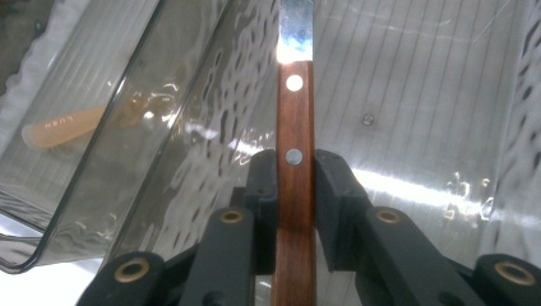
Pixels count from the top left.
(1) what is distance of the wooden-handled steel knife at [295, 128] to the camera
[centimeters] Digits only.
Solution: 9.1
(2) So how far away from us is the point at [422, 86] in this picture? [centimeters] Digits only.
Solution: 17.6
(3) What's the z-distance of the point at [374, 284] from the camera? [centimeters] Digits only.
Solution: 6.1
(4) Please determine whether the point at [86, 166] is closer to the camera than the point at [33, 13]. Answer yes or no.
Solution: yes
(5) 24 cm: is the point at [422, 56] farther than that from the camera? Answer yes or no.
Solution: no
(6) Which sits further from the lens, the point at [495, 180] or the point at [176, 272]?
Solution: point at [495, 180]
